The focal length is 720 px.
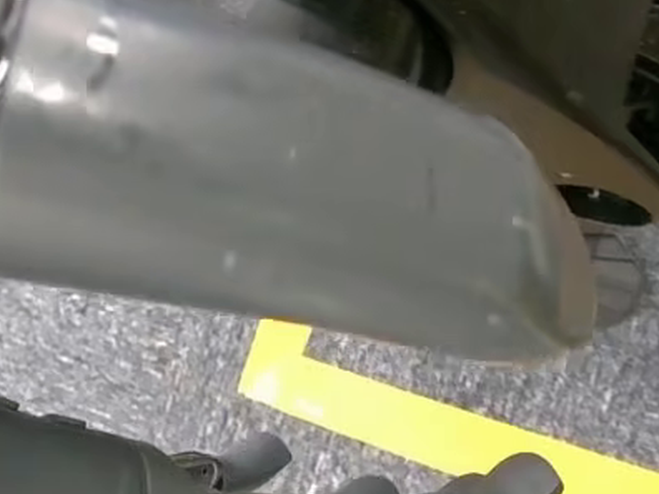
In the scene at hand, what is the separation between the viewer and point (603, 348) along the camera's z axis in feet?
1.910

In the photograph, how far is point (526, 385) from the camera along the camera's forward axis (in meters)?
0.600

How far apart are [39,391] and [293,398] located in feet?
1.043

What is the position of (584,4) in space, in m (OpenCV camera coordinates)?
(0.072, -0.068, 0.202)

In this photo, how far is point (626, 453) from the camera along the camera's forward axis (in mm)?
554

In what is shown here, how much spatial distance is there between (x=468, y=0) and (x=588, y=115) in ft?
0.189

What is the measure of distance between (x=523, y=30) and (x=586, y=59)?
0.030 m

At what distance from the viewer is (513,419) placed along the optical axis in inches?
23.52

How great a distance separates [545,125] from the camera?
0.212m

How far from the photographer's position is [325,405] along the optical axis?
66.9cm

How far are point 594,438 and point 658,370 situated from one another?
0.247ft

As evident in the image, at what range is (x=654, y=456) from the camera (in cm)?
54.5

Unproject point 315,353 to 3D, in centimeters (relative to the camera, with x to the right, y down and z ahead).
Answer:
(-1.3, 10.3, 68.9)

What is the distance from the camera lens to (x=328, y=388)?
2.209 feet

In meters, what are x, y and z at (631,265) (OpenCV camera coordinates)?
(0.252, 0.015, 0.585)

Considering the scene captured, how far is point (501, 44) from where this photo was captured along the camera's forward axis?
0.184 metres
